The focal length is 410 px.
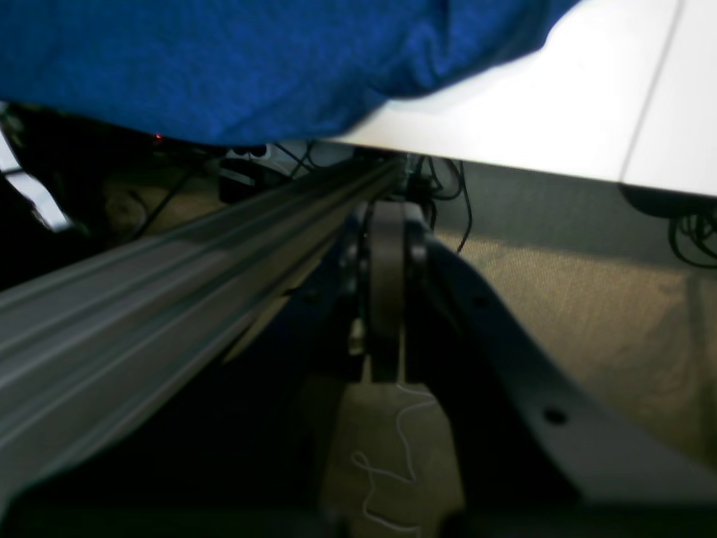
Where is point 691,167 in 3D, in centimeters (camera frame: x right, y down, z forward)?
(12.6, -3.8, 14.3)

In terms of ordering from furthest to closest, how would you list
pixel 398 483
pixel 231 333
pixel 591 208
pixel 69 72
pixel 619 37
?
pixel 398 483 > pixel 591 208 > pixel 231 333 > pixel 69 72 > pixel 619 37

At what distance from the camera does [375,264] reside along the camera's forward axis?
95mm

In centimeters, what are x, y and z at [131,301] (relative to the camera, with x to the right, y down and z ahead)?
(-10.3, 1.5, 19.7)

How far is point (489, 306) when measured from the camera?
78 mm

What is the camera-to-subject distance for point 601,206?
83.4 centimetres

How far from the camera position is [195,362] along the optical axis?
237 mm

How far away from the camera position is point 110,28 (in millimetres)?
181

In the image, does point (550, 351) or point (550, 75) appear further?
point (550, 351)

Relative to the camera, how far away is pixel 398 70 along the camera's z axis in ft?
0.47

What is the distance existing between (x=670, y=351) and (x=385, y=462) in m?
0.85

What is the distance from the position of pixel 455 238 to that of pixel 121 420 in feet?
2.72

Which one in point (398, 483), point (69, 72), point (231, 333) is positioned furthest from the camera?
point (398, 483)

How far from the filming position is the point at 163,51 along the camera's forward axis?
179 mm

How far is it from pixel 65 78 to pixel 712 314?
1160mm

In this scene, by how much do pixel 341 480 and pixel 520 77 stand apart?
55.63 inches

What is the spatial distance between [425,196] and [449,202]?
6.6cm

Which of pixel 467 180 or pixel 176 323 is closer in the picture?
pixel 176 323

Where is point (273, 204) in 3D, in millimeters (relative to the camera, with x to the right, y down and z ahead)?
(-70, -55, 354)

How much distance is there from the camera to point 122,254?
0.24 m

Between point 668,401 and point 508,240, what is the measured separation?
1.905 ft

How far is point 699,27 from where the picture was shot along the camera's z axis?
5.04 inches

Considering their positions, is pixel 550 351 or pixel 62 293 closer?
pixel 62 293
